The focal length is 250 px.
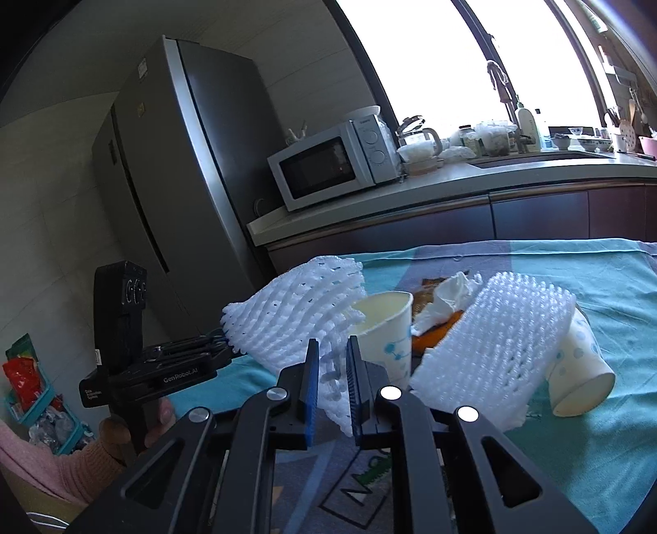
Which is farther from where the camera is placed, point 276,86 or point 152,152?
point 276,86

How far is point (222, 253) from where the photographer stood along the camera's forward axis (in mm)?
816

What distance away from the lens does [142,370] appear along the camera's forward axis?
12.8 centimetres

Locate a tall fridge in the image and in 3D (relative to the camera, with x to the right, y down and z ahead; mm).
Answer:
(185, 185), at (-507, -347, 727)

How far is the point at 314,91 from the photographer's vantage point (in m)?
1.001

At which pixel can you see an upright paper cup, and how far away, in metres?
(386,329), 0.169 metres

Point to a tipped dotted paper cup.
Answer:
(583, 370)

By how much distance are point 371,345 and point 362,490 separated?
109 millimetres

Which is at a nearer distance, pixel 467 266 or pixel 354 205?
pixel 467 266

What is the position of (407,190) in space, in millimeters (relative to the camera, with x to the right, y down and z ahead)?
(200, -246, 607)

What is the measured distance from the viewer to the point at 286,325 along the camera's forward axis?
0.495 feet

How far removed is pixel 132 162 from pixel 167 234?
414 millimetres

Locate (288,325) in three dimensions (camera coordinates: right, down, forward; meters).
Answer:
(-0.026, 0.025, 0.150)

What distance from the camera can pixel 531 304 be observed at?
125 millimetres

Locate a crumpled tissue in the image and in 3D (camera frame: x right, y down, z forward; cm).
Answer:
(448, 300), at (11.3, 1.5, 22.3)

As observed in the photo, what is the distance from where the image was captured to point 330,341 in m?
0.136

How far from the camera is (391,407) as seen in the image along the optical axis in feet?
0.234

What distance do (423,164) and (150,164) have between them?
1081 millimetres

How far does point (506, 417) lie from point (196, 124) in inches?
39.53

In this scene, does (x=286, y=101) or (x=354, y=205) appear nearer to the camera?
(x=354, y=205)

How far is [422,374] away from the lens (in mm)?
144

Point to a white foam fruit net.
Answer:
[296,316]
